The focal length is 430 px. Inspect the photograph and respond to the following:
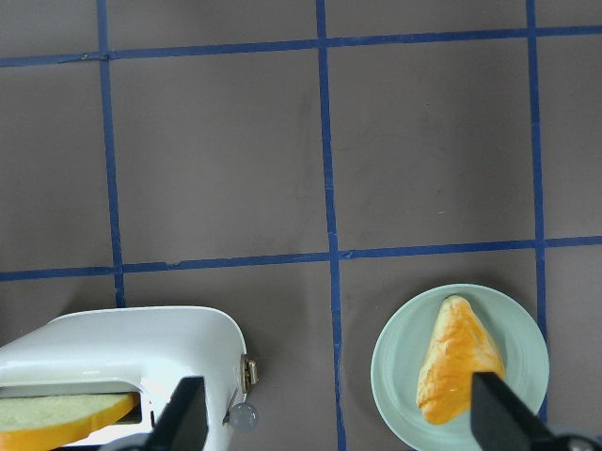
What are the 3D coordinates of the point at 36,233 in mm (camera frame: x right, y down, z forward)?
(-308, 12, 494)

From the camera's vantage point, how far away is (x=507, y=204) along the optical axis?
0.503m

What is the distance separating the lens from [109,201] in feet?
1.622

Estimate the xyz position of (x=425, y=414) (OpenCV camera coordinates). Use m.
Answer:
(0.131, 0.212, 0.478)

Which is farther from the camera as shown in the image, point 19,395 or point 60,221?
point 60,221

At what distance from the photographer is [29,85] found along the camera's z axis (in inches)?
19.16

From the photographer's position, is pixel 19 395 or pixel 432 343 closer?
pixel 19 395

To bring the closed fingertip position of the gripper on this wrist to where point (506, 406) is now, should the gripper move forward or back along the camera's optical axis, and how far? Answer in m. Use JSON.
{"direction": "back", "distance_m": 0.038}

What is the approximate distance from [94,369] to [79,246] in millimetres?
202

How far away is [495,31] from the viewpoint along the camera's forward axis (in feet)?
1.624

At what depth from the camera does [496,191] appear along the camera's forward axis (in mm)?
502

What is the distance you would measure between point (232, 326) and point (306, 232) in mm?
133

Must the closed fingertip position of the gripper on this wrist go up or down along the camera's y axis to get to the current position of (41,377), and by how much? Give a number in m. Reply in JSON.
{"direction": "down", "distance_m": 0.061}

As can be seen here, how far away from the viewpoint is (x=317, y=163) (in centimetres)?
49.8

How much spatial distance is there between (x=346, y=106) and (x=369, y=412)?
1.168ft

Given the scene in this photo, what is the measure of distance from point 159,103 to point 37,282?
0.248m

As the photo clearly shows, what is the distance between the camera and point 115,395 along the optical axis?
0.345m

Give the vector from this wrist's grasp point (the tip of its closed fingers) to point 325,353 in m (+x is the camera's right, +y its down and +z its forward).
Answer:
(0.012, 0.093, 0.346)

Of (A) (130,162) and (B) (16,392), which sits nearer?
(B) (16,392)

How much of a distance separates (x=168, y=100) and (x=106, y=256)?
0.191 meters

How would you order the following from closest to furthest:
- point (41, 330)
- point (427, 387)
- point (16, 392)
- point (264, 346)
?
point (16, 392) < point (41, 330) < point (427, 387) < point (264, 346)

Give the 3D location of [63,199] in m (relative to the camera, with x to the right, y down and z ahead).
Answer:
(-0.276, -0.026, 0.493)

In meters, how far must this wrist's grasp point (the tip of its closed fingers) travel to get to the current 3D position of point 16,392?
0.307

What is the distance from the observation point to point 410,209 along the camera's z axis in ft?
1.645

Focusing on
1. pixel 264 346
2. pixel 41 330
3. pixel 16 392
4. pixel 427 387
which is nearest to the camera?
pixel 16 392

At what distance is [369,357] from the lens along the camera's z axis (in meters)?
0.507

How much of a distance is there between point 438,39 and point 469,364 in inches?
14.19
